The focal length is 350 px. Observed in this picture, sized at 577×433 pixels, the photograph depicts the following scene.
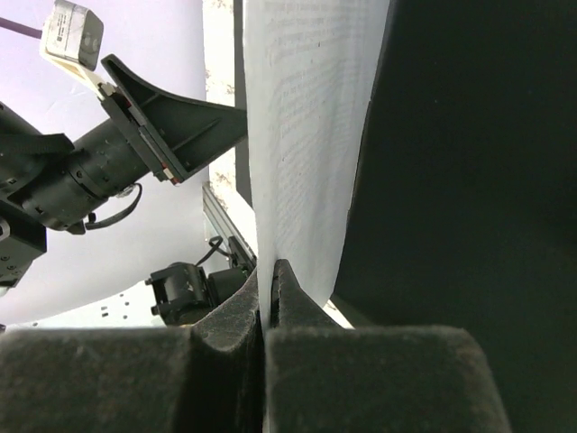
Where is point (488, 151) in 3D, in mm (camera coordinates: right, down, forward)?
(101, -35, 179)

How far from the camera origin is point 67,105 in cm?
59.0

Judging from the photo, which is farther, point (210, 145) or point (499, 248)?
point (210, 145)

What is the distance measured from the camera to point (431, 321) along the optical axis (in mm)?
235

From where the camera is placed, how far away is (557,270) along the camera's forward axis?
159mm

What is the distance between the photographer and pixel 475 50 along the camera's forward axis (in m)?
0.175

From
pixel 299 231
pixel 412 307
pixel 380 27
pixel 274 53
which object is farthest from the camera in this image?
pixel 412 307

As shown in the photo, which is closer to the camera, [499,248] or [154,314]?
[499,248]

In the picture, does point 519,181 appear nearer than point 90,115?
Yes

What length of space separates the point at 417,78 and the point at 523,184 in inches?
3.46

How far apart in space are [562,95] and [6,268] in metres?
0.409

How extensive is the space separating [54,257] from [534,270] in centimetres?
81.1

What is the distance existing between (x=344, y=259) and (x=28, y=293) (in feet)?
2.394

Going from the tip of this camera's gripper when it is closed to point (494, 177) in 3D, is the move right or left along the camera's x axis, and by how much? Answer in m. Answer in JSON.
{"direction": "right", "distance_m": 0.109}

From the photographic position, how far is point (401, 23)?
214 mm

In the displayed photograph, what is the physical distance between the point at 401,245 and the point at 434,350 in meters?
0.226

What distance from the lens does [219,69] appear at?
0.541 m

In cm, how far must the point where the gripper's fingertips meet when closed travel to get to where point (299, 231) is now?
2.0

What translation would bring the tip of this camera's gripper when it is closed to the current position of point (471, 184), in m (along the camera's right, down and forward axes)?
(0.104, -0.038, 0.041)

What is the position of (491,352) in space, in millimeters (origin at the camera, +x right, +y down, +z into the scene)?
(113, 75, 197)

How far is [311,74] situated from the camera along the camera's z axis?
0.424 feet

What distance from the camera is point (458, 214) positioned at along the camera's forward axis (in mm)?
202

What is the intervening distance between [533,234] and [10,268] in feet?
1.291

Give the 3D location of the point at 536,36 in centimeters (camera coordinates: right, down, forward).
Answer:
(10.6, -7.9, 15.1)

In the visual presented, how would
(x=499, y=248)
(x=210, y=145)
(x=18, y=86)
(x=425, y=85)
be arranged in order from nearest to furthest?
1. (x=499, y=248)
2. (x=425, y=85)
3. (x=210, y=145)
4. (x=18, y=86)

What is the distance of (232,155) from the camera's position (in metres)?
0.561

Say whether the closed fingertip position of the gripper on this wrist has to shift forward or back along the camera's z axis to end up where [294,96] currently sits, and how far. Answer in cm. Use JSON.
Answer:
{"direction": "back", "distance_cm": 3.3}
